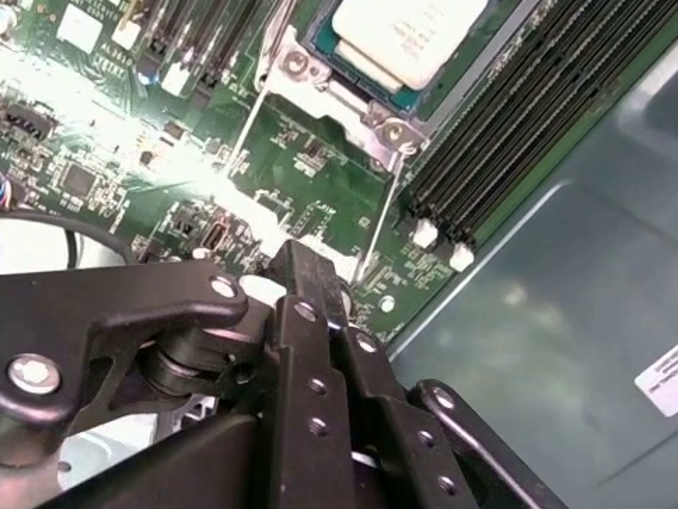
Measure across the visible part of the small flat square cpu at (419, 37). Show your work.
Real span ≈ 4.5 cm
Opposite edges: (339, 37), (465, 37)
Span in pixels = 465 − 339 = 126 px
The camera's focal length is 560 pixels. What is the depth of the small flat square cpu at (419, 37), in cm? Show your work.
Depth = focal length × real span ÷ span in pixels = 560 × 4.5 ÷ 126 = 20.0 cm
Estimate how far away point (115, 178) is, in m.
0.230
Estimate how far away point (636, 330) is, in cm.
16.6
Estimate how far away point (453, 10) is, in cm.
19.0
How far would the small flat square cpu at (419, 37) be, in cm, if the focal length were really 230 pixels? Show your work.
Depth = focal length × real span ÷ span in pixels = 230 × 4.5 ÷ 126 = 8.2 cm
